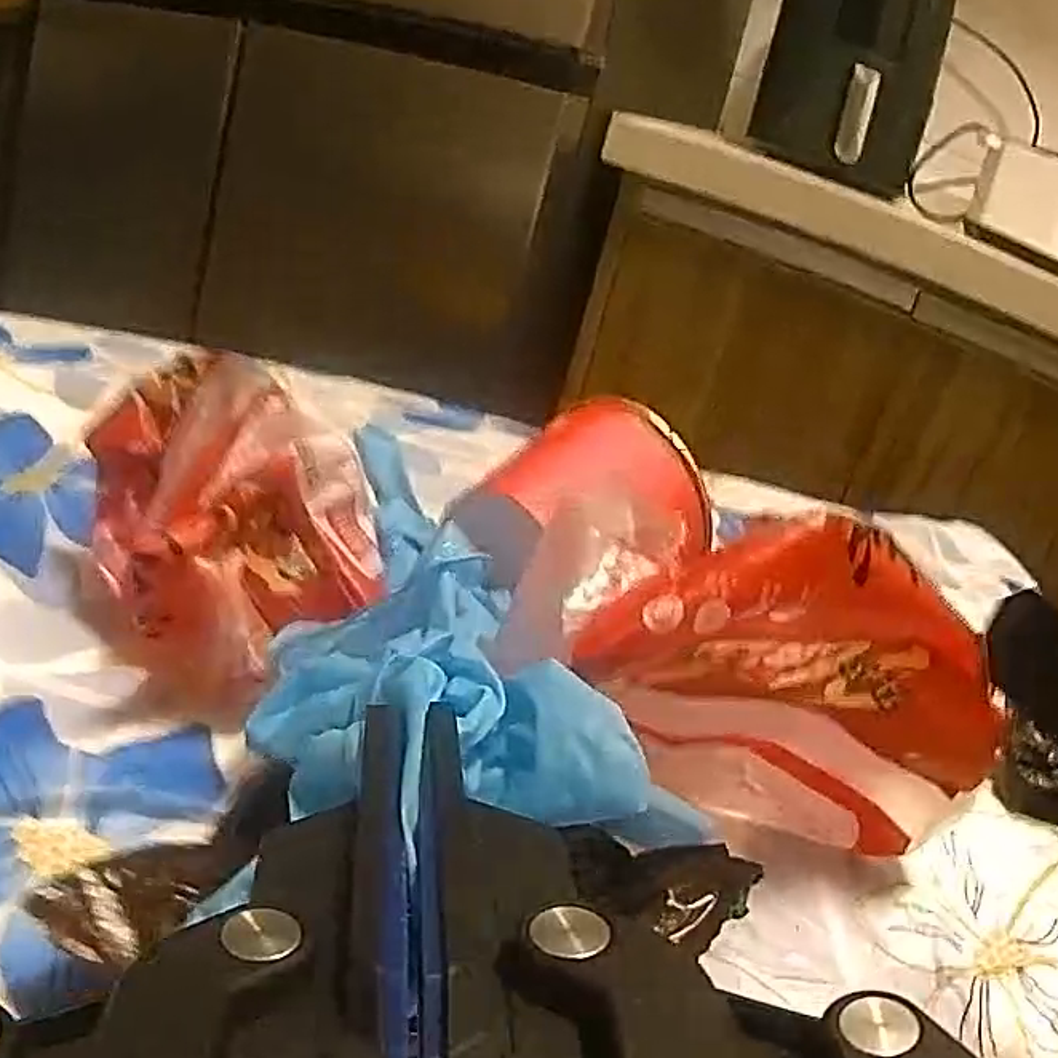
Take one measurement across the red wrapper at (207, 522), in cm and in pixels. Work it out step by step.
True size ≈ 7.8 cm
Opposite edges: (106, 590), (338, 436)
Size in the image = √((338 - 106)² + (590 - 436)²) = 278 px
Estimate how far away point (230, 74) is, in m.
0.948
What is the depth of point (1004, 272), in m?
0.775
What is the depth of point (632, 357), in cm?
99.0
